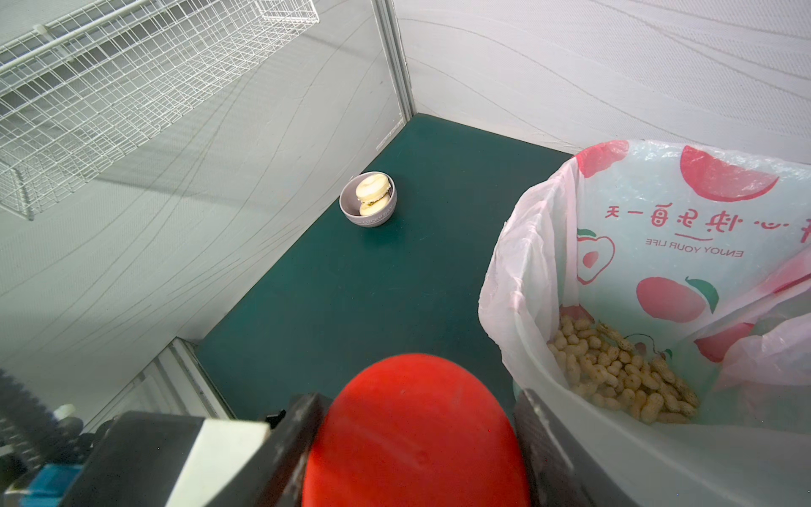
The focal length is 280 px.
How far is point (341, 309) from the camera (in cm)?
51.8
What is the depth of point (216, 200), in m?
0.537
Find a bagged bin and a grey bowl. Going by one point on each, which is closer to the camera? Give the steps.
Bagged bin: pixel (660, 238), depth ≈ 26.3 cm
Grey bowl: pixel (350, 205), depth ≈ 59.7 cm
Compare the depths: 26.3 < 59.7
Answer: bagged bin
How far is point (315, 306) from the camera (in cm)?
53.5
